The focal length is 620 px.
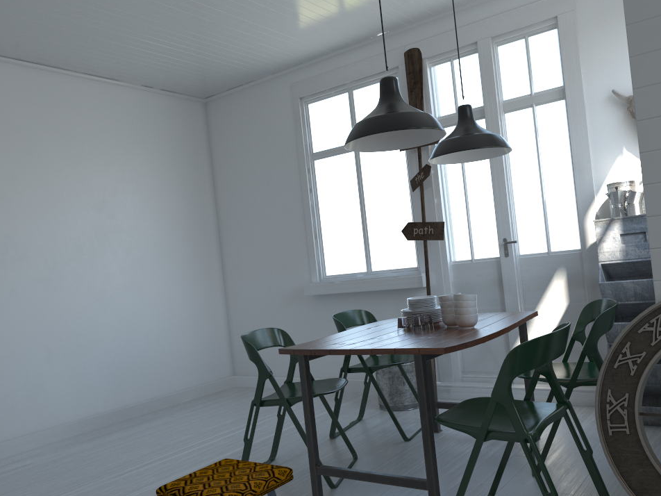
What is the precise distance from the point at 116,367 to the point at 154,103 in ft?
10.0

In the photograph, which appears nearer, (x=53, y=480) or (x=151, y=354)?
(x=53, y=480)

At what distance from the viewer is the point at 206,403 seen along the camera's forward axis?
6880mm

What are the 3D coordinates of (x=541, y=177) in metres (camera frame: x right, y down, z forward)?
(1.88, -0.62, 5.50)

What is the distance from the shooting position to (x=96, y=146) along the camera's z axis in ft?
21.5

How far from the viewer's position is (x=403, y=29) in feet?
20.3

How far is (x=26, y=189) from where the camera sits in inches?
232

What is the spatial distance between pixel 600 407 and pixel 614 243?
199cm

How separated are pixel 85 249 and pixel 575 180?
187 inches

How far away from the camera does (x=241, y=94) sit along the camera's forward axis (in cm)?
752

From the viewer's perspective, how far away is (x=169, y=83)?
7.11 meters

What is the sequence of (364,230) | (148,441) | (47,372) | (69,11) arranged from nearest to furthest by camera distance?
(69,11)
(148,441)
(47,372)
(364,230)

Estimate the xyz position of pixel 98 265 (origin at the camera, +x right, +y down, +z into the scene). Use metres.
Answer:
(-2.42, 0.19, 6.42)

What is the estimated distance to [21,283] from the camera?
5.75 meters

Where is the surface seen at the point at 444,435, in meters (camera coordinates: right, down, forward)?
(0.88, 1.44, 4.69)

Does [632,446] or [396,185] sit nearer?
[632,446]

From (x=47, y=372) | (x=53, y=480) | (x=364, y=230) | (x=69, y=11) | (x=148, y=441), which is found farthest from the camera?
(x=364, y=230)

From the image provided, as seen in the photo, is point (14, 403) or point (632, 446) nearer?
point (632, 446)

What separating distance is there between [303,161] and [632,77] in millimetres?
4456

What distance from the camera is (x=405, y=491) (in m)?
3.64

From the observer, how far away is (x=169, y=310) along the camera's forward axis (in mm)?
7096

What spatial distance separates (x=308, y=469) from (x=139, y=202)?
12.9ft

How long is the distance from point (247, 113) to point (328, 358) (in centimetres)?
309
